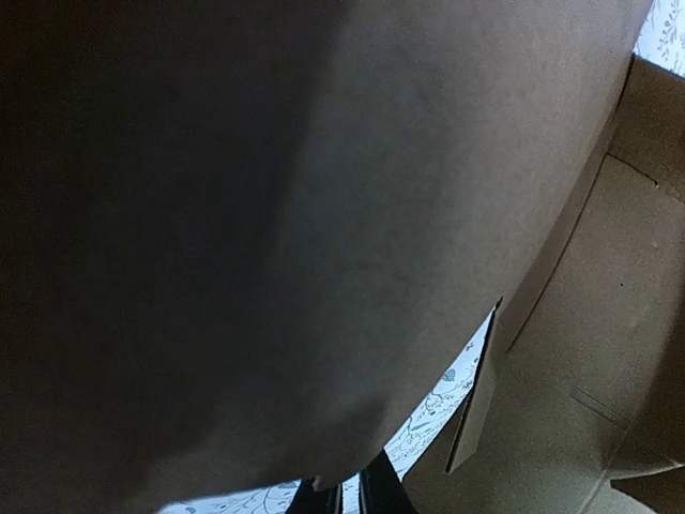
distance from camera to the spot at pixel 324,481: 72 millimetres
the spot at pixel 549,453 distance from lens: 107 millimetres
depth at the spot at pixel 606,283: 120 millimetres
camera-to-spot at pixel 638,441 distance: 91 millimetres
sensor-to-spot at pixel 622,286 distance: 116 millimetres
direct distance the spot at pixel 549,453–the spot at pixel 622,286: 71 millimetres
